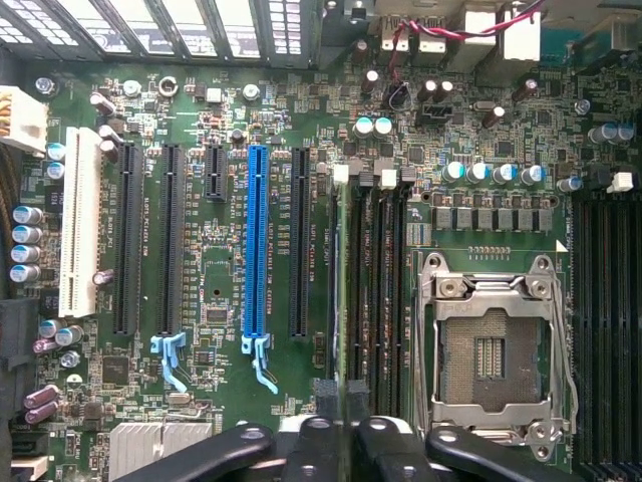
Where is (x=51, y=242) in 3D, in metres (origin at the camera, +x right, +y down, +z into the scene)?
(-0.130, -0.002, 0.189)

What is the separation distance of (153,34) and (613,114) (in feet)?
0.763

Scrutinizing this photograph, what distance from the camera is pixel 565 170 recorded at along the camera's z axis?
203 mm

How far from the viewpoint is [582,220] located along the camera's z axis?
0.201 metres

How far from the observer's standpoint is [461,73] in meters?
0.202

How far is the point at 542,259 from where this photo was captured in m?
0.202

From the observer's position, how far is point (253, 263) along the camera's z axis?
0.187 m

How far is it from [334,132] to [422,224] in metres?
0.064

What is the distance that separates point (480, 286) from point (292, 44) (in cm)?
14.5

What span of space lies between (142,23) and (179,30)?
1.4cm

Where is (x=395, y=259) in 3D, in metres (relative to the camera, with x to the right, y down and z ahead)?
(0.037, 0.007, 0.194)

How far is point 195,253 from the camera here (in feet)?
0.635

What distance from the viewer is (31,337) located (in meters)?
0.178

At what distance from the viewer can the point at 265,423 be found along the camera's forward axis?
0.629 feet

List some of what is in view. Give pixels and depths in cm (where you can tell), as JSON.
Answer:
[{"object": "ram", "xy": [343, 291]}, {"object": "empty processor socket", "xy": [493, 350], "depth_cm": 19.7}]
